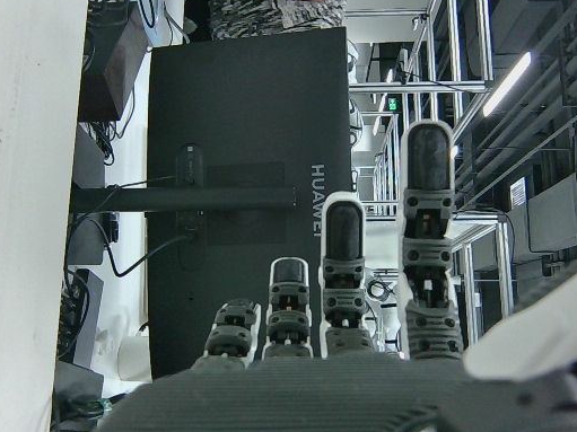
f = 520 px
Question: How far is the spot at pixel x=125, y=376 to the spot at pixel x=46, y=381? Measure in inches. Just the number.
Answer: 15.8

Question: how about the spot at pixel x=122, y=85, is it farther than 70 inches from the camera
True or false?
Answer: false

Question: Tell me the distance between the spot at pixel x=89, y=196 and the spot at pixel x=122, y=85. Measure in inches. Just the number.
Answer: 7.6

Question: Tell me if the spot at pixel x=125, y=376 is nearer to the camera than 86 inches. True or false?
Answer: true

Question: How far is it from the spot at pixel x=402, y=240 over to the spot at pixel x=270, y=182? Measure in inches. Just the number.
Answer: 23.1

